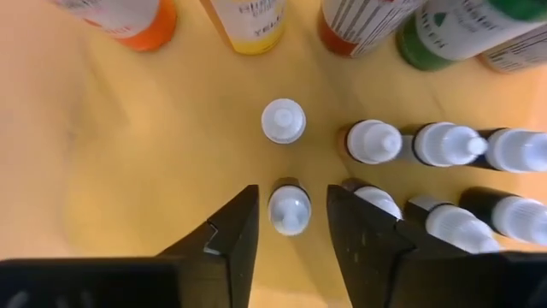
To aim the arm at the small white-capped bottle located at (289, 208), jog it 0.4 cm left and 0.1 cm down.
